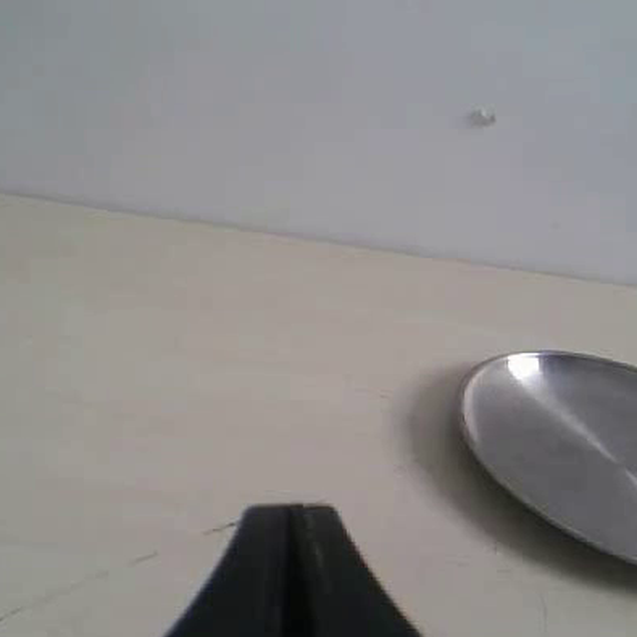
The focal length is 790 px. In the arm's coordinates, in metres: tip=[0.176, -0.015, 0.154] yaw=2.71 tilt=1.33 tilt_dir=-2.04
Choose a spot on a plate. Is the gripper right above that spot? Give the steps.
Plate: at (634, 462)
Where the gripper would land: below the picture
Offset right in the picture ≈ 0.242 m
Offset up in the picture ≈ 0.281 m
Picture right, in the arm's axes = (cos(yaw), sin(yaw)) = (cos(2.71), sin(2.71)) = (-0.908, 0.418)
Picture up, in the arm's axes = (-sin(yaw), cos(yaw)) = (-0.418, -0.908)
Move = offset right * picture right + offset up * picture up = 0.242 * (-0.908, 0.418) + 0.281 * (-0.418, -0.908) = (-0.337, -0.154) m
Goal = tip + move = (0.176, -0.015) + (-0.337, -0.154) = (-0.161, -0.169) m
Distance to move = sqrt((-0.337)^2 + (-0.154)^2) = 0.371 m
Lined up (within 0.02 m)? 0.371 >= 0.02, so no
